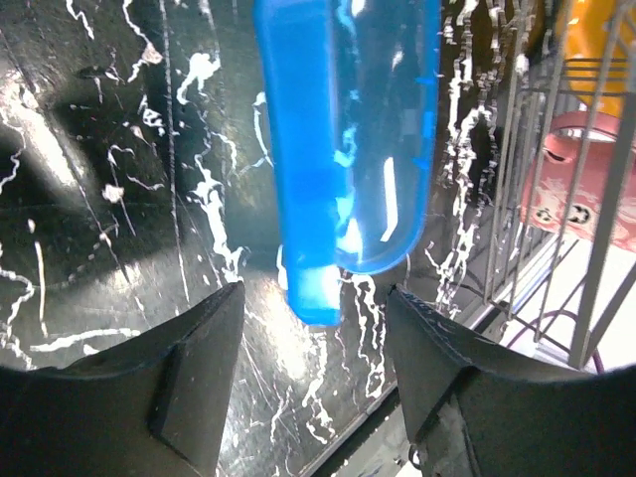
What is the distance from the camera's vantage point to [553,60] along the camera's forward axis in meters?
0.352

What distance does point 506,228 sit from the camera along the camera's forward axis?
1.351ft

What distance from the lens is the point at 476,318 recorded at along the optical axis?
453mm

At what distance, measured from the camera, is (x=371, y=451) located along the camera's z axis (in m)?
0.372

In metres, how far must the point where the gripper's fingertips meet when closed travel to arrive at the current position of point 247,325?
0.070

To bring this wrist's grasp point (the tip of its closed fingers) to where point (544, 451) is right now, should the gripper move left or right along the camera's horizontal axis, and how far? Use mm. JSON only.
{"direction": "right", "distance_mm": 33}

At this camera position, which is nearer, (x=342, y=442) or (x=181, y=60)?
(x=181, y=60)

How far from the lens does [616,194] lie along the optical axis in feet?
0.740

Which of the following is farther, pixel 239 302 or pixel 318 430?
pixel 318 430

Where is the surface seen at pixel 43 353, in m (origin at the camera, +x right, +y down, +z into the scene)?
(-0.100, 0.040, 0.139)

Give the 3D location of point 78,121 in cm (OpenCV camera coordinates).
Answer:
(-7.7, -3.9, 12.3)

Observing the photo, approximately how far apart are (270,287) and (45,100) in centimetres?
12.6

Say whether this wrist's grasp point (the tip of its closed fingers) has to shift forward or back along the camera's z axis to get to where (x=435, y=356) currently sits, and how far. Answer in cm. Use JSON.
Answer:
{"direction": "back", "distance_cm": 6.0}

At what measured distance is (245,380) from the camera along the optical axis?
8.59 inches

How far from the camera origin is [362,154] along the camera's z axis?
219 mm

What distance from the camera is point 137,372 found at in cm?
6.5

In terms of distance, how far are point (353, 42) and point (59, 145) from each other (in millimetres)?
137

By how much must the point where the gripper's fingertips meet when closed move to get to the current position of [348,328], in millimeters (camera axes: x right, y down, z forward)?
(22, 41, 123)

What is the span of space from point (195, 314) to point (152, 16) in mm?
99

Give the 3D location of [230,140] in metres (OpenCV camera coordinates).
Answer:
(-0.037, -0.042, 0.161)

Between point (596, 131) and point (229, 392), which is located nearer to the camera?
point (229, 392)

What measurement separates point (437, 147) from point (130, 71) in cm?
20.6

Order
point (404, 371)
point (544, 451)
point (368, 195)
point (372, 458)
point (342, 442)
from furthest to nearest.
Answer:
point (372, 458), point (342, 442), point (368, 195), point (404, 371), point (544, 451)

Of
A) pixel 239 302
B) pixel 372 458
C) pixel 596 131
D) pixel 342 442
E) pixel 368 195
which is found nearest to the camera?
pixel 239 302

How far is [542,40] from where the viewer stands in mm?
326

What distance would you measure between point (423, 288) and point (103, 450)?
0.984 feet

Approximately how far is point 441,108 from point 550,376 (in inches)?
9.00
